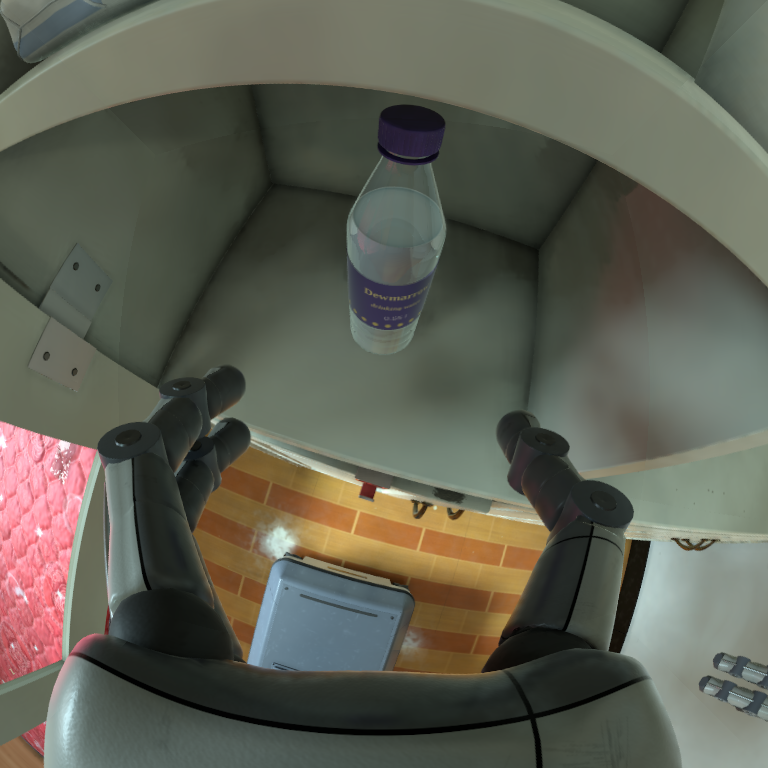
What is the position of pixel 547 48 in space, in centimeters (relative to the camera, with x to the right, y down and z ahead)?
(2.1, -4.3, 2.4)

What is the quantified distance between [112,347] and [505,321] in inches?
15.24

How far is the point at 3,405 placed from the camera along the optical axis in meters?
0.107

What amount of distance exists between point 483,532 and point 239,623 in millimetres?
1043

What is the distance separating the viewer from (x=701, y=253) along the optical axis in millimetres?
112

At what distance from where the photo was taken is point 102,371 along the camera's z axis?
0.195 meters

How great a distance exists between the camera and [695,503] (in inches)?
11.65

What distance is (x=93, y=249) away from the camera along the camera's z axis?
169 millimetres

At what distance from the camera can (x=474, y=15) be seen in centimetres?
2.3

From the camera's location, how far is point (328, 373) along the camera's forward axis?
0.317 m

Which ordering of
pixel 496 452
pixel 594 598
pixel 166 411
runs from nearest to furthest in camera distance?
pixel 594 598 → pixel 166 411 → pixel 496 452

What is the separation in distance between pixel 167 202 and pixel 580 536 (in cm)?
35.0

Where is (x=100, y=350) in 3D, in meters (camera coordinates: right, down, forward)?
(-0.232, -0.027, 0.208)

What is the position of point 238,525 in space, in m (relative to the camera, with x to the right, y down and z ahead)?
(-0.562, 0.546, 1.145)

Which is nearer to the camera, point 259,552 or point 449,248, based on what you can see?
point 449,248

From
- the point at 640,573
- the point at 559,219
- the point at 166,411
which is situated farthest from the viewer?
the point at 640,573

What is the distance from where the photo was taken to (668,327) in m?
0.138

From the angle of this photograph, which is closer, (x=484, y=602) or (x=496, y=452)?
(x=496, y=452)

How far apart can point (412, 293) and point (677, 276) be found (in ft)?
0.565

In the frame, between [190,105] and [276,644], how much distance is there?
123.4 cm

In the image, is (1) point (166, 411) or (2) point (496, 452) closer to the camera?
(1) point (166, 411)

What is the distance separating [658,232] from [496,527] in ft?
4.204

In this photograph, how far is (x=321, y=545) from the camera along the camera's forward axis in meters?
1.151
